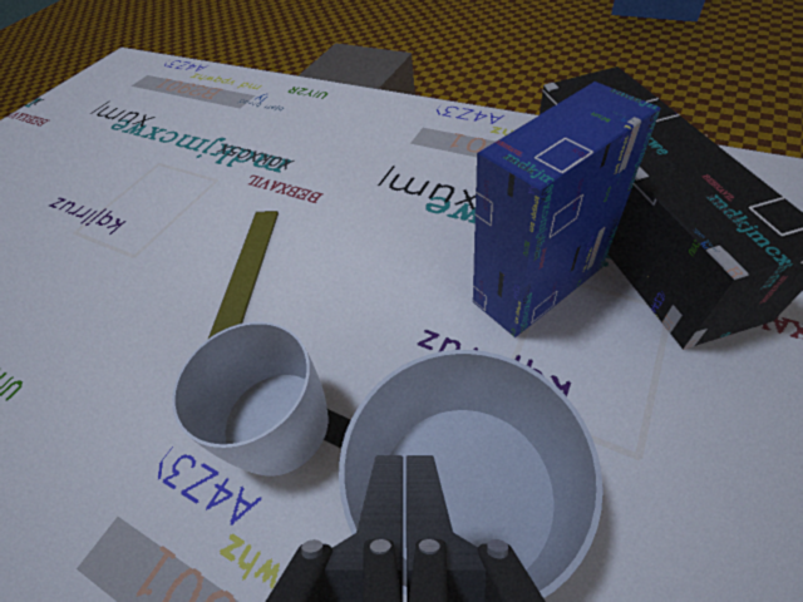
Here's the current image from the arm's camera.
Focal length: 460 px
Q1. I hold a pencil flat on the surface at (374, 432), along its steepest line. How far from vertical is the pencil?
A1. 12 deg

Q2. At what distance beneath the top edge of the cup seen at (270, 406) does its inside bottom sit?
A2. 0.051 m

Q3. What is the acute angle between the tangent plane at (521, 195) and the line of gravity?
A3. 0 deg

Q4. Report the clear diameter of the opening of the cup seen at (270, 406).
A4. 0.065 m

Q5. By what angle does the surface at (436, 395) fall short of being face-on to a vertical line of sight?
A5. 75 deg

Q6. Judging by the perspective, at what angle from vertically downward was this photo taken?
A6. 38 deg

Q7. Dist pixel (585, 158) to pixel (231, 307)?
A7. 0.246 m

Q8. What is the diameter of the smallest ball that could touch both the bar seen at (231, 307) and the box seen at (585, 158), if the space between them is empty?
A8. 0.160 m

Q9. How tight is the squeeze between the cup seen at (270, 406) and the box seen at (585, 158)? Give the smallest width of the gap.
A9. 0.112 m

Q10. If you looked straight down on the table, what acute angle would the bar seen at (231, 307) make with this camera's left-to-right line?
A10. 86 deg

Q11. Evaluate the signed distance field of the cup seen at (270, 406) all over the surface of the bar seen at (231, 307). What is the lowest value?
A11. 0.034 m

